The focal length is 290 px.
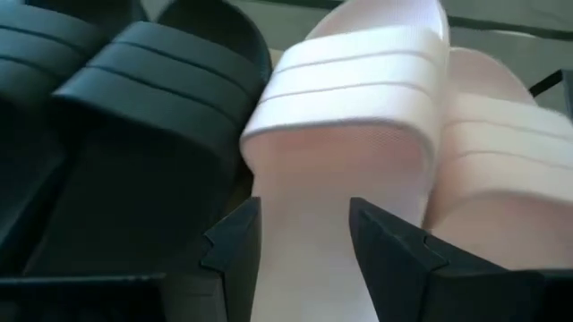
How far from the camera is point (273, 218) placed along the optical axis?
152mm

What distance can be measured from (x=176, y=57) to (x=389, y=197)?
0.13 m

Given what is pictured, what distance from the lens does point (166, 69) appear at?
15.0cm

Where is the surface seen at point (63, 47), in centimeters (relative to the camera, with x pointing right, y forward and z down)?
(-12.0, 15.5, -6.1)

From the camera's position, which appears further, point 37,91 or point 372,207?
point 37,91

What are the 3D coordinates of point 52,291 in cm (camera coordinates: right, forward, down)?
(-2.8, 3.4, 1.5)

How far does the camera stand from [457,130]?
0.16 m

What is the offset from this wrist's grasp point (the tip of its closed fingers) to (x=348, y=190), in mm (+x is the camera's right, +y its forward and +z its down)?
(19, 28, -5)

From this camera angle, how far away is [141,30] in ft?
0.53

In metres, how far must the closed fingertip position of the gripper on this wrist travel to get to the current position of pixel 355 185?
0.04

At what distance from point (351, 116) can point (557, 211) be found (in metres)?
0.11

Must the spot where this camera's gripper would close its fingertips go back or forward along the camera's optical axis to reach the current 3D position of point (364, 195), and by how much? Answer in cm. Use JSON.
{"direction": "forward", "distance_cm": 2.7}

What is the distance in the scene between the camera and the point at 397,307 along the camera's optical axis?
71 mm

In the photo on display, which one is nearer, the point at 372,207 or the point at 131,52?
the point at 372,207

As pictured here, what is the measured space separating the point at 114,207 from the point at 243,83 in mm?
93

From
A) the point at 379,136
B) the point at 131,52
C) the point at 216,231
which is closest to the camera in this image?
the point at 216,231

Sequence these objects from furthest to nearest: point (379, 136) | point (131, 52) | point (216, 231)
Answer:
point (131, 52), point (379, 136), point (216, 231)

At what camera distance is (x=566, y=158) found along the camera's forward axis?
0.15 meters

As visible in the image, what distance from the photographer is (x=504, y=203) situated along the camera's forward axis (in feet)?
0.45

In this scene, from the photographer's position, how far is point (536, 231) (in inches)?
5.64

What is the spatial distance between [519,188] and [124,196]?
0.19 metres

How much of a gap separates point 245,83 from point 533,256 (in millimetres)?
178

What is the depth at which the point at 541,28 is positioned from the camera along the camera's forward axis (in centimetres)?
161.9

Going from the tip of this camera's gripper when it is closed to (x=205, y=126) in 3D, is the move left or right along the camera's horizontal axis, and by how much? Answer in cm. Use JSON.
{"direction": "left", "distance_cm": 4.8}

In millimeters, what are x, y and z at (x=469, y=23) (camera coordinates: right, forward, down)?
(1039, 1618, -775)
